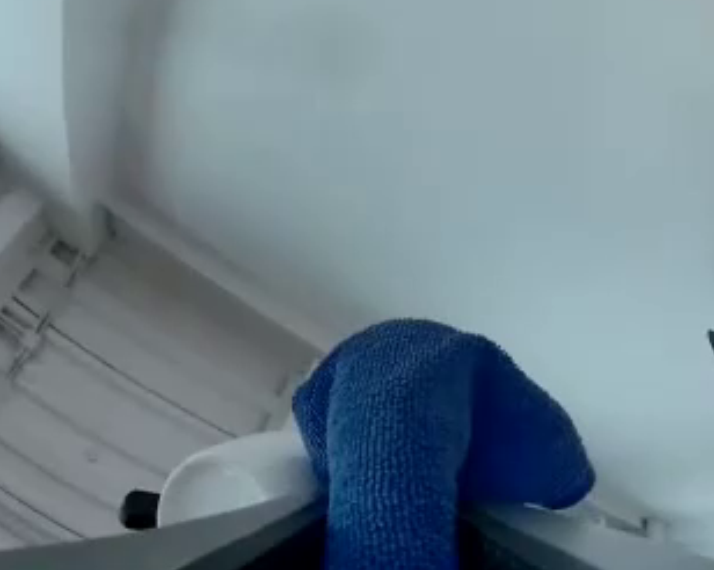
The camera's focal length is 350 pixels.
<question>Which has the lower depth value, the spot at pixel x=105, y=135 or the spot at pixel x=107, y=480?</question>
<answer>The spot at pixel x=105, y=135.</answer>
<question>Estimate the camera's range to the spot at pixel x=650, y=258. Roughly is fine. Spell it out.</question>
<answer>Eighty-one centimetres.</answer>
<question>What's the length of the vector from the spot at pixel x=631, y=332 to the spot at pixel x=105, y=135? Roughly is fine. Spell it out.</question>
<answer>Two hundred four centimetres.</answer>
